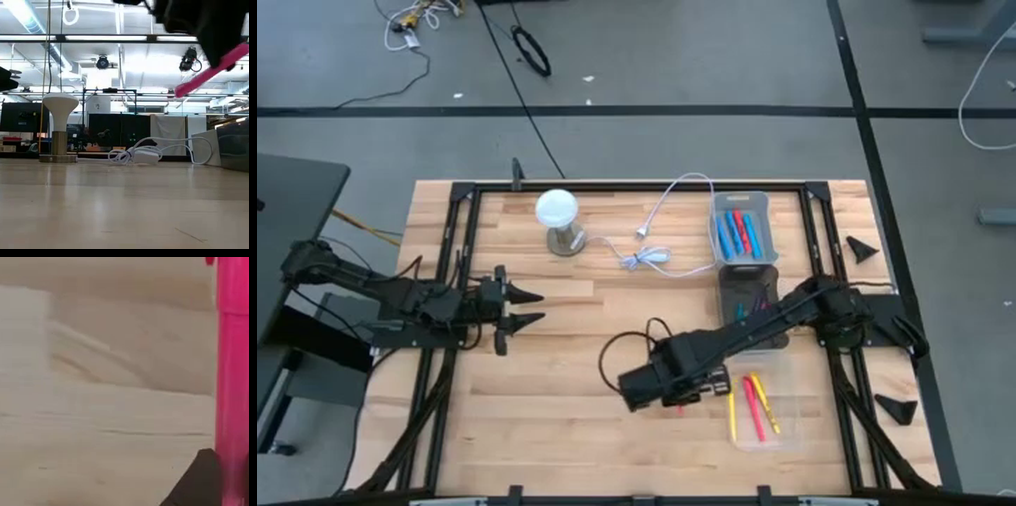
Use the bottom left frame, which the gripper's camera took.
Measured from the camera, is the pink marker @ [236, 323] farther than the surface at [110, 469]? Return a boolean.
false
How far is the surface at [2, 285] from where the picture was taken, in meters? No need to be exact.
0.20 meters.
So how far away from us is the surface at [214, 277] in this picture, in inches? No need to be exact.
That's 7 inches.
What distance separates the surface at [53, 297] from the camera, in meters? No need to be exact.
0.20 meters or so.
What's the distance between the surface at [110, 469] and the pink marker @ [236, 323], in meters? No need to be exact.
Looks like 0.17 meters.
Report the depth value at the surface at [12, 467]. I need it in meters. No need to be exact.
The camera is 0.25 meters from the surface at [12, 467].
